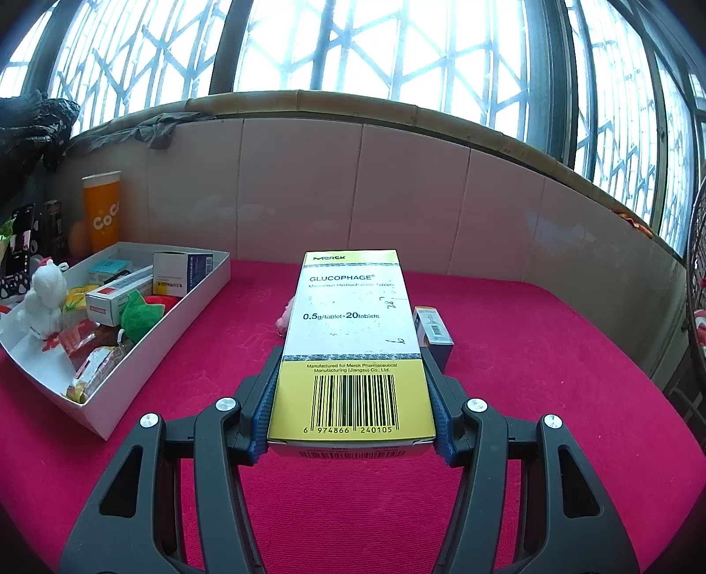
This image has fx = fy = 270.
camera depth of the long red-and-white box located at x=117, y=298 (inches) = 7.4
farther-by the white-and-blue carton located at x=181, y=273 vs the green plush located at x=139, y=315 (inches) = 2.7
estimated depth of the yellow-and-white medicine box located at x=353, y=335 (inches) = 4.3
nearer to lens (the small blue box located at x=433, y=331 / the point at x=417, y=69) = small blue box located at x=433, y=331
3D distance between the long red-and-white box located at x=117, y=298 and the white-and-blue carton located at x=181, y=273 (inches) = 3.2
shallower of the point at x=182, y=286 and the point at x=416, y=429 = point at x=416, y=429
camera depth of the point at x=215, y=427 (inches) = 2.5
distance camera to the point at x=433, y=164 (inches) = 16.2
